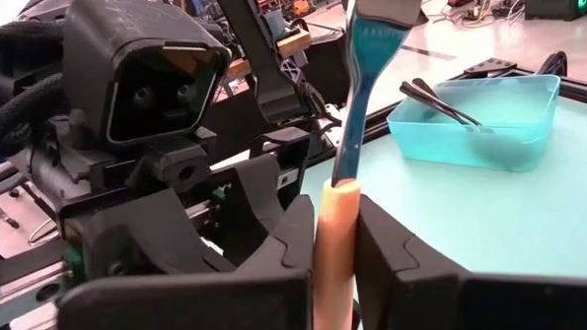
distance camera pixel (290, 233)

Roughly 76 mm

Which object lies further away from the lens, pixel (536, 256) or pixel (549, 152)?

Pixel (549, 152)

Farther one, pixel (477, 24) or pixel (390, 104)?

Pixel (477, 24)

